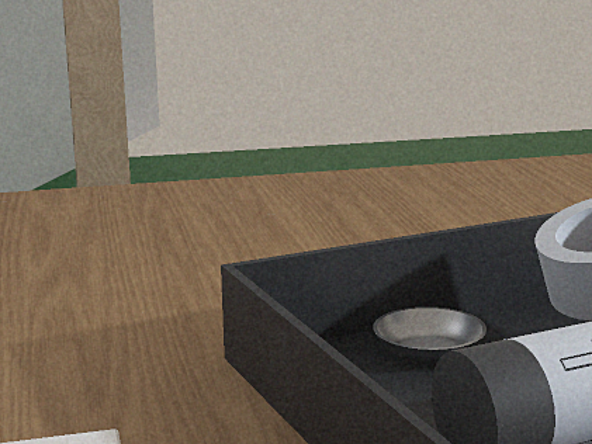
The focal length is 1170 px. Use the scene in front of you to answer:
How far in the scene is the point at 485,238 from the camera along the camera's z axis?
3.105 feet

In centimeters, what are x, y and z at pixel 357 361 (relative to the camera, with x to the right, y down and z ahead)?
(4.6, 10.4, 86.6)

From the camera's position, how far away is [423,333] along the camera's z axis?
0.901 m

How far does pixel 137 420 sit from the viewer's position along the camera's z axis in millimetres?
788

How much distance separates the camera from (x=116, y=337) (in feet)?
3.046

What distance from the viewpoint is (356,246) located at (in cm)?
89.9

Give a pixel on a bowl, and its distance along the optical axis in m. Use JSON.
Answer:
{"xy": [428, 332], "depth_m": 0.902}

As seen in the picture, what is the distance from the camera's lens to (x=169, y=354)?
0.894 metres

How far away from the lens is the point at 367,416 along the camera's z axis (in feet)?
2.167

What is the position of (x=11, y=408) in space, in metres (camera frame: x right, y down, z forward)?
(-0.195, 0.128, 0.811)

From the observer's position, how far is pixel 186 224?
1.221 meters
